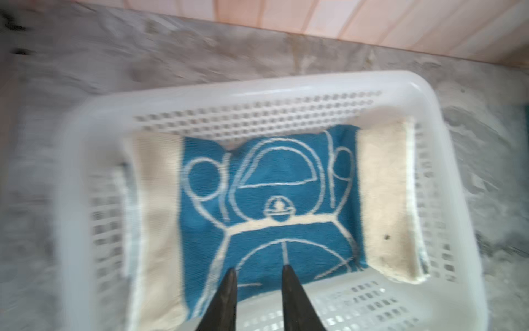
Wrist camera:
Prompt: What 3D move, in the hand's own frame, puts the fingertips on the white plastic basket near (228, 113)?
Response: left: 2.8 cm / up: 5.2 cm / forward: 12.9 cm

